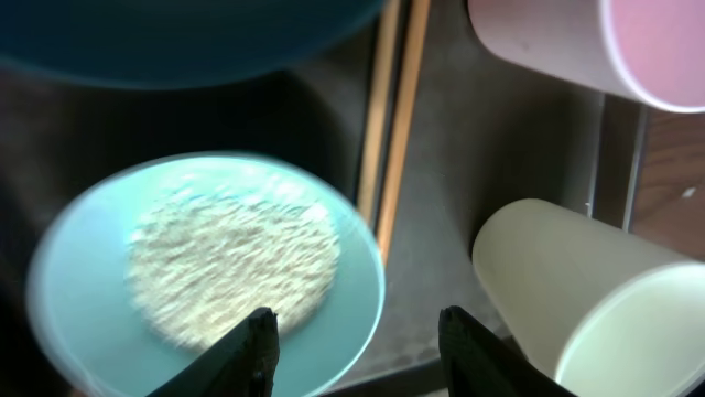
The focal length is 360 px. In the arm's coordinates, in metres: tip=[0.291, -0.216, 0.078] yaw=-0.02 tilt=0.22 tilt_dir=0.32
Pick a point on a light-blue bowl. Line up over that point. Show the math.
Light-blue bowl: at (111, 356)
Going straight down, the gripper lands at: (319, 215)
Offset right in the picture ≈ -0.092 m
Offset up in the picture ≈ -0.053 m
Picture right, in the arm's axes = (cos(yaw), sin(yaw)) = (cos(-0.02), sin(-0.02)) = (1.000, -0.020)
Picture up, in the arm's axes = (-sin(yaw), cos(yaw)) = (0.020, 1.000)
Move = offset right · picture right + offset up · picture up = -0.092 · (1.000, -0.020) + (-0.053) · (0.020, 1.000) = (-0.093, -0.051) m
New position = tip + move = (0.291, -0.216) + (-0.093, -0.051) = (0.198, -0.267) m
Distance to move = √((-0.093)² + (-0.051)²) = 0.106 m
Already lined up (within 0.02 m)? 0.106 ≥ 0.02, so no
